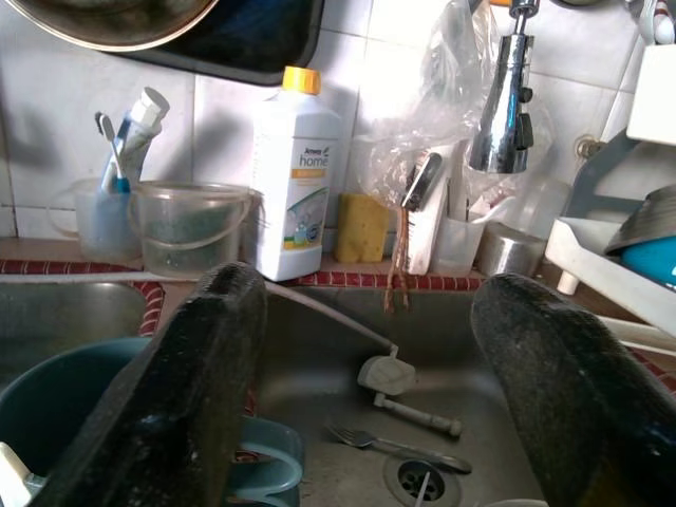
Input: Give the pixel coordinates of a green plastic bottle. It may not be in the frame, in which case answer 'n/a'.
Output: n/a
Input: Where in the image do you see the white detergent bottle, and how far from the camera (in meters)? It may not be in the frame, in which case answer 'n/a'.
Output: column 298, row 174, 0.45 m
